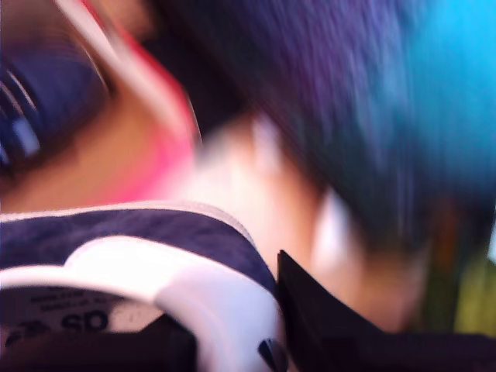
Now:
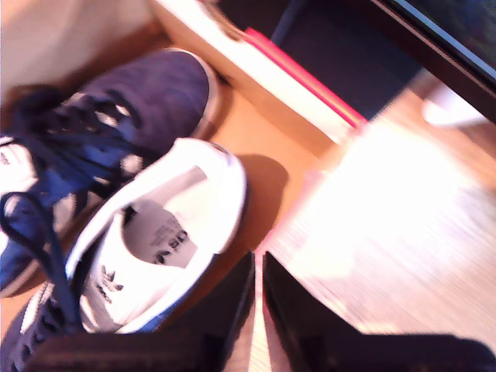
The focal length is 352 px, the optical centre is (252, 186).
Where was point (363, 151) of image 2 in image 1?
[209, 172]
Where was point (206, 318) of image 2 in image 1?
on the gripper
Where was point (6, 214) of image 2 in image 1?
out of view
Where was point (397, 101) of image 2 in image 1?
[237, 145]
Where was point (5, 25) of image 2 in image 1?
out of view
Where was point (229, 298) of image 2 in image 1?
on the gripper
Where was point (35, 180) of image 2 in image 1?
out of view
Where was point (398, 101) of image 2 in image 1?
[238, 145]
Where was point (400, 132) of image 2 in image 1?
[236, 164]
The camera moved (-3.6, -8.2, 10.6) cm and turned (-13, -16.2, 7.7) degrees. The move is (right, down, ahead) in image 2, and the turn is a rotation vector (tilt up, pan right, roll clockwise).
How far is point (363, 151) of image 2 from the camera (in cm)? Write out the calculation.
In image 1: (209, 172)
Lens distortion: small
With the camera's turn undone = (209, 172) rotated by (13, 16.2, -7.7) degrees = (302, 89)
Parallax in y = 89 - 151 = -62 px
Pixels from centre = 89 - 186 = -97 px
Depth = (focal length × move down - pixels from centre × move ahead) / parallax = (352 × (-8.2) - (-97) × 10.6) / (-62) = (-2886.4 - (-1028.2)) / (-62) = -1858.2 / (-62) = 30.0 cm
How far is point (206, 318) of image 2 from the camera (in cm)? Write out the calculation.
In image 1: it moves with the camera, so can't triangulate
Estimated depth ≈ 8.3 cm
